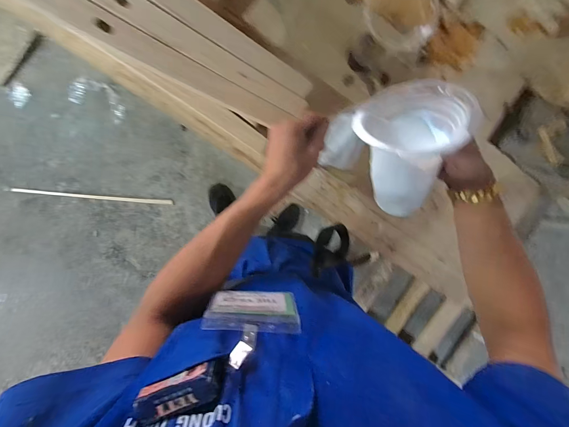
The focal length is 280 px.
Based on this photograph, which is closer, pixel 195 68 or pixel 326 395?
pixel 326 395

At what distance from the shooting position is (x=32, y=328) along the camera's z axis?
1342mm

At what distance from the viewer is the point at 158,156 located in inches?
50.47

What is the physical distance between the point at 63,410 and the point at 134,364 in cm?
5.4

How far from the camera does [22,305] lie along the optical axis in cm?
134.9

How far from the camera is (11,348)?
1.32m

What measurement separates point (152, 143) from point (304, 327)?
1.23 metres

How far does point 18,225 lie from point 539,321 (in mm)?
1796

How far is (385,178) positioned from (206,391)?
0.926 ft

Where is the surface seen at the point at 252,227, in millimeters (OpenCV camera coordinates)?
(-41, 19, 364)

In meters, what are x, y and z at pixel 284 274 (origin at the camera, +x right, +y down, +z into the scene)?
(0.000, 0.095, 0.446)

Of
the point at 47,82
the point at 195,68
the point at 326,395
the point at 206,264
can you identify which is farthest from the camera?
the point at 47,82

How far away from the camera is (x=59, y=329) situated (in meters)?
1.36

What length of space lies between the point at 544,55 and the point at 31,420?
0.85 meters

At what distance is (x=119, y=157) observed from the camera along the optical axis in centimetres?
126.1

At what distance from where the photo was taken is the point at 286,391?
22.2cm

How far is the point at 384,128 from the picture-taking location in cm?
32.8

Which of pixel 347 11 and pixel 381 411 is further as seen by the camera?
pixel 347 11

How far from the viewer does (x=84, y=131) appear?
3.979ft

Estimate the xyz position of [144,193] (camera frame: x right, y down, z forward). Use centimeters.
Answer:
(-63.9, -8.9, 128.9)

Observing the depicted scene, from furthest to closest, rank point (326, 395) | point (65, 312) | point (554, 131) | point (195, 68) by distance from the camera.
point (65, 312) → point (554, 131) → point (195, 68) → point (326, 395)

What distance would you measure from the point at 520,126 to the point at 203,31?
58.9cm
